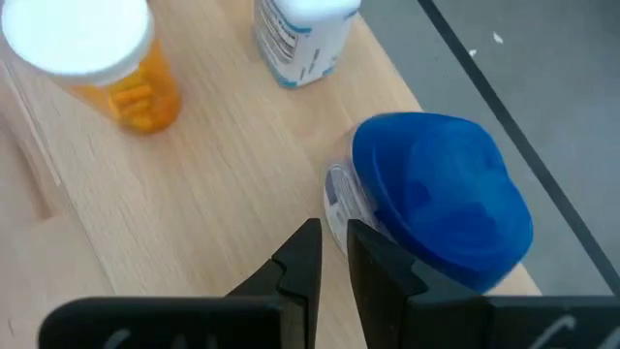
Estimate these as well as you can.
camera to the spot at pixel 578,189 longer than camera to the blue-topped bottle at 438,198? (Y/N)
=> Y
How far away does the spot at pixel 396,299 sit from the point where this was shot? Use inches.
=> The camera is 2.5 in from the spot at pixel 396,299.
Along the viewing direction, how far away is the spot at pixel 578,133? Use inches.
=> Looks like 45.0 in.
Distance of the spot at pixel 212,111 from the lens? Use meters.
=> 0.174 m or so.
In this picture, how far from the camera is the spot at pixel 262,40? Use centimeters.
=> The spot at pixel 262,40 sits about 17.3 cm away.
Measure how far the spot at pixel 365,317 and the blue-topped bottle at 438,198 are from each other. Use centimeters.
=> Around 3.9 cm.
